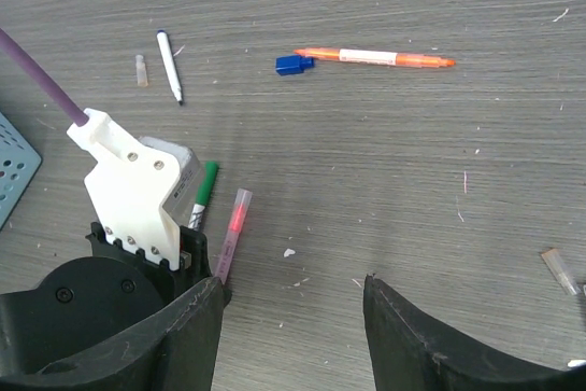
Input: To drag a cursor across this photo from the blue cap at <295, 64> to the white pen at <163, 42>, which way would you move the mouse, right or left?
Output: left
Input: If the image were flipped vertically, which would be further left, the white pen at <163, 42> or the orange pen at <333, 55>?
Output: the white pen
